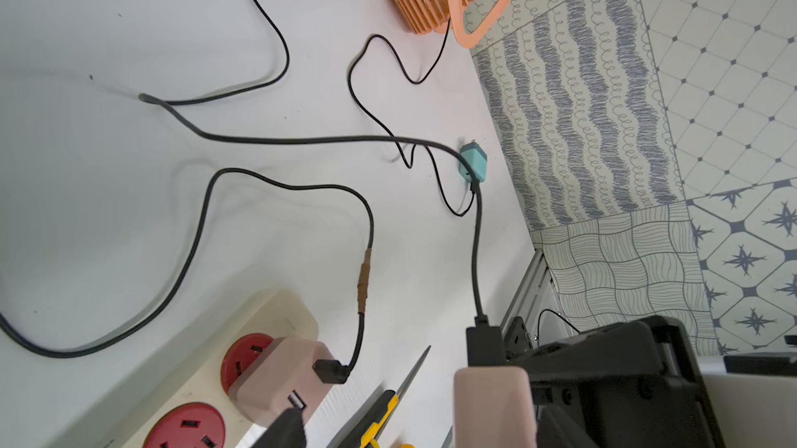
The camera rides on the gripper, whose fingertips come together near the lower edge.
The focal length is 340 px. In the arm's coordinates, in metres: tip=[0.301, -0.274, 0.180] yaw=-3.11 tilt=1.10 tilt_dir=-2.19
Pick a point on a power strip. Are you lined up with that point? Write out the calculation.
Power strip: pixel (188, 399)
Spot straight below the gripper: (226, 392)
Gap right in the picture ~ -0.014 m
Gap up in the picture ~ -0.004 m
Picture right, in the arm's axes = (cos(yaw), sin(yaw)) = (cos(-3.11), sin(-3.11)) = (-1.000, -0.032)
Picture up, in the arm's axes = (-sin(yaw), cos(yaw)) = (0.032, -1.000)
Move = gap right * picture right + gap up * picture up = -0.014 * (-1.000, -0.032) + (-0.004) * (0.032, -1.000) = (0.014, 0.004) m
New position = tip + move = (0.301, -0.274) + (0.014, 0.004) = (0.315, -0.270) m
Distance to move = sqrt(0.014**2 + 0.004**2) = 0.015 m
Lined up (within 0.02 m)? 0.015 < 0.02, so yes
